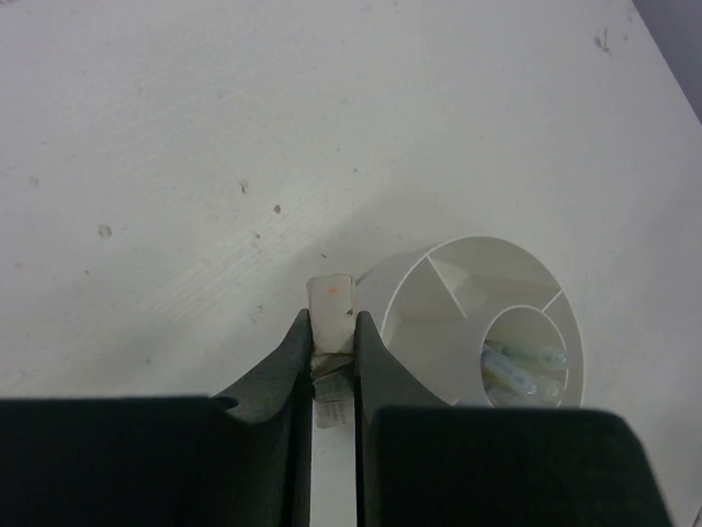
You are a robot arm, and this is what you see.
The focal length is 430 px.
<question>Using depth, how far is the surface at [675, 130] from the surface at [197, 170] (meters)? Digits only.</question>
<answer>0.555</answer>
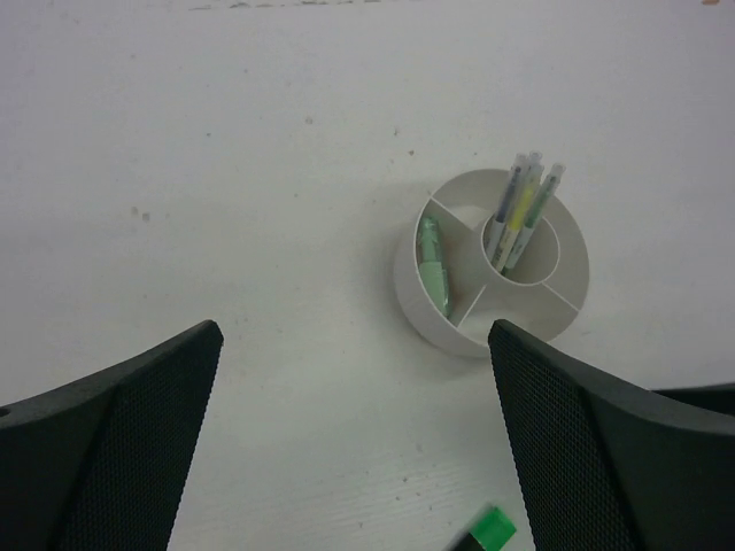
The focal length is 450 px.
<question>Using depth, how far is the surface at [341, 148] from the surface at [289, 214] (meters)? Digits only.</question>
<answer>0.089</answer>
